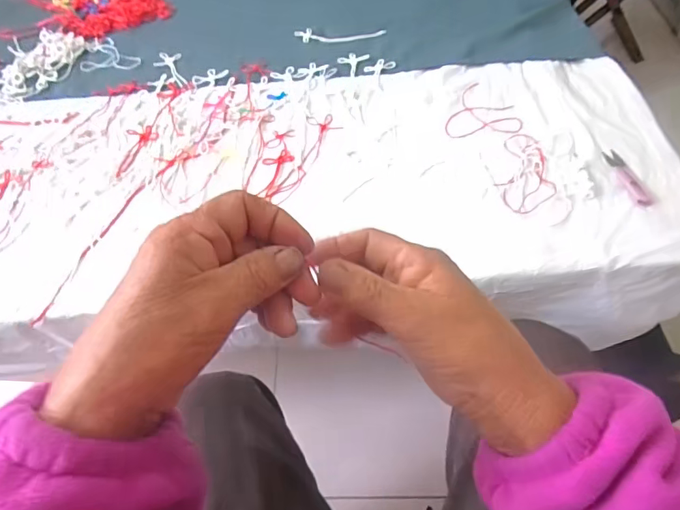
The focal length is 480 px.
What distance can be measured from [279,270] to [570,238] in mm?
465

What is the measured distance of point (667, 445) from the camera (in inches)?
8.56

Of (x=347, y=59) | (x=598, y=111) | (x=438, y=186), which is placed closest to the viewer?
(x=438, y=186)

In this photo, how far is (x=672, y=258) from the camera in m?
0.560

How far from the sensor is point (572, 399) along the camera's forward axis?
0.234 m

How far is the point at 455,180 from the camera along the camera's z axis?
649 millimetres

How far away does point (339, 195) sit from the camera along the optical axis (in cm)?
64.1

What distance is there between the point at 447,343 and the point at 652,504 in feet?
0.358

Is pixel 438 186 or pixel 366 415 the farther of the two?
pixel 366 415

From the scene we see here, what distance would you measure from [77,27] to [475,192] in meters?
0.867

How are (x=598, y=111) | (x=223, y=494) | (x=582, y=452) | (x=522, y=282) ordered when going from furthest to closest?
(x=598, y=111) > (x=522, y=282) > (x=223, y=494) > (x=582, y=452)

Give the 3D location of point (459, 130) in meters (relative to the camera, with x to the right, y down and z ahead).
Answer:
(0.180, -0.186, 0.713)

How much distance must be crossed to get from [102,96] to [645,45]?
5.605 feet

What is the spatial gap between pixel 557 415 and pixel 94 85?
2.924 feet

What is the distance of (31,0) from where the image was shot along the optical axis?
1.055m

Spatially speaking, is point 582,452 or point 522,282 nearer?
point 582,452

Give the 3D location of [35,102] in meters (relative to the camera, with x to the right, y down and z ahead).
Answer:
(-0.523, -0.262, 0.820)

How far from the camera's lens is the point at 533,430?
0.231 metres

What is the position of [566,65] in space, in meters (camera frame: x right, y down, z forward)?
(0.380, -0.317, 0.795)

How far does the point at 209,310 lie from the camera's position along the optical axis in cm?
20.2

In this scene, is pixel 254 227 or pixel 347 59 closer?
pixel 254 227

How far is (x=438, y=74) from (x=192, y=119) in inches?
16.14

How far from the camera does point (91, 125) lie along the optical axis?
2.539 feet
